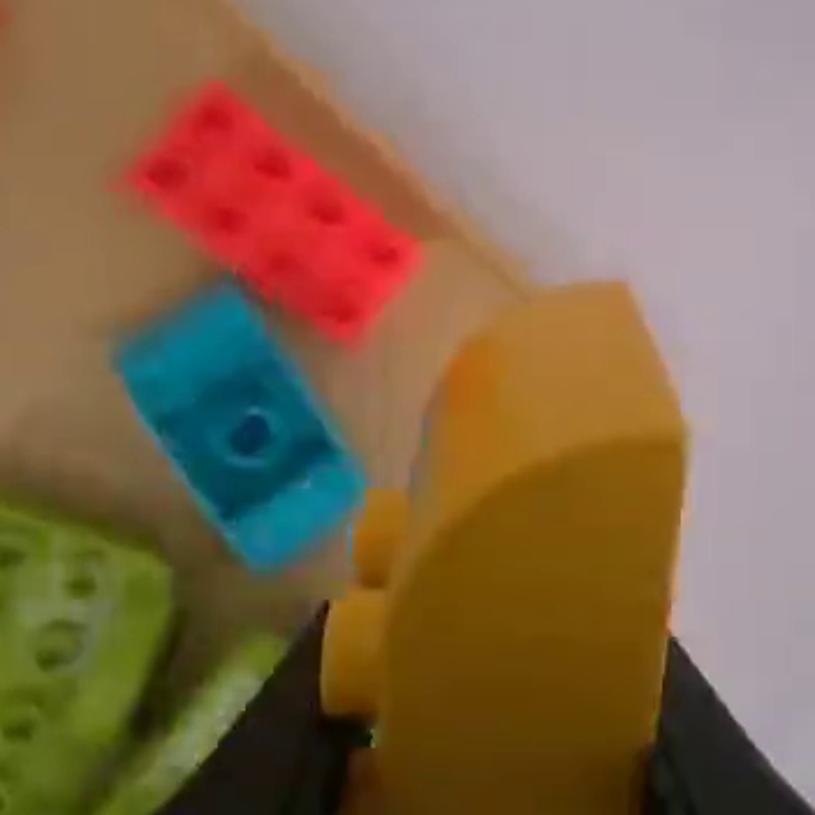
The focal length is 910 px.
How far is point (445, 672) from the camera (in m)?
0.06
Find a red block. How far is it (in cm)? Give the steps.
Position in the image: (223, 177)
Endpoints: (169, 130), (383, 304)
Size in pixels = √((383 − 169)² + (304 − 130)²) = 276 px
Physical size ≈ 6.3 cm
Depth = focal length × physical size / size in pixels = 910 × 6.3 / 276 = 20.8 cm
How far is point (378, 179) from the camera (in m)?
0.22
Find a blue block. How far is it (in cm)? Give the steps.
Position in the image: (265, 459)
Endpoints: (168, 315), (318, 540)
Size in pixels = √((318 − 168)² + (540 − 315)²) = 270 px
Physical size ≈ 6.1 cm
Depth = focal length × physical size / size in pixels = 910 × 6.1 / 270 = 20.6 cm
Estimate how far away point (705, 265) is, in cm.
25.0
